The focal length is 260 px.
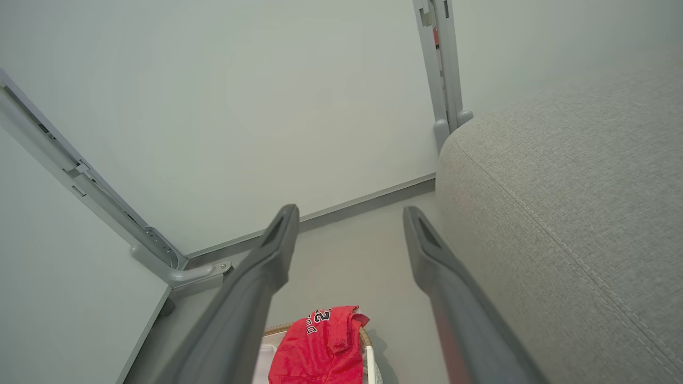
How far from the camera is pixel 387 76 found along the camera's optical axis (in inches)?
25.52

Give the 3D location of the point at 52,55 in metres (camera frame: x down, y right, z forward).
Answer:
(-0.316, -0.671, 0.566)

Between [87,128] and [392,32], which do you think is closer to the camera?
[392,32]

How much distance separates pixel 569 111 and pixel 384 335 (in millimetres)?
506

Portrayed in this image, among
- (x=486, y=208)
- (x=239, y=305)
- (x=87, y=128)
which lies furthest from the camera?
(x=87, y=128)

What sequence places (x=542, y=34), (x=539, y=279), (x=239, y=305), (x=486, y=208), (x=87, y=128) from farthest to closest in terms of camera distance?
(x=87, y=128) → (x=542, y=34) → (x=486, y=208) → (x=539, y=279) → (x=239, y=305)

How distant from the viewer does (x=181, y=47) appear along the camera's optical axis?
58.7 centimetres

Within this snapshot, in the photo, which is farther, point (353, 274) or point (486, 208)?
point (353, 274)

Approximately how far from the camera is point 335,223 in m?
0.895

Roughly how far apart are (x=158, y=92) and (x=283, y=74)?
315 mm

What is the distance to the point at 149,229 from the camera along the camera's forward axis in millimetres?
857

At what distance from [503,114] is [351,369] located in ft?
1.533

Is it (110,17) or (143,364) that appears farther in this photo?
(143,364)

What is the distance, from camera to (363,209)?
0.901 m

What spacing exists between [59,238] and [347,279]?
2.261ft

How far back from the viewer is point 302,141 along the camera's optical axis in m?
0.727

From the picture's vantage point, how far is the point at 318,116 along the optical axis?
2.274 feet

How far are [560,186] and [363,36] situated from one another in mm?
518

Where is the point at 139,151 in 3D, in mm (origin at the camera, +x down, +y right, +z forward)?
(-110, -559, 715)

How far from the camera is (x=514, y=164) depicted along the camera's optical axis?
31.8 cm

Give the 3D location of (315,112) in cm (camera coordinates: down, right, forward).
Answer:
(-20.6, -6.7, 68.7)

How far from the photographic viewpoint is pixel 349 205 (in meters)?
0.847

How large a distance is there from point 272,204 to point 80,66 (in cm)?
57.7
